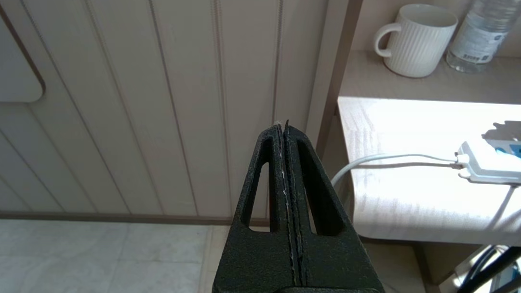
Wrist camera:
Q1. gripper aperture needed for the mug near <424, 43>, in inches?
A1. That'd be about 4.3 in.

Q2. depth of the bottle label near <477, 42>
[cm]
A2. The depth is 57.1 cm.

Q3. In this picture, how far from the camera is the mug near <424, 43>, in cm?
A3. It's about 54.9 cm away.

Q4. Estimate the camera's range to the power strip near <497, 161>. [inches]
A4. Approximately 16.6 in.

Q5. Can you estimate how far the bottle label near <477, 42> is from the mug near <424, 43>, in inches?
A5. Around 4.3 in.

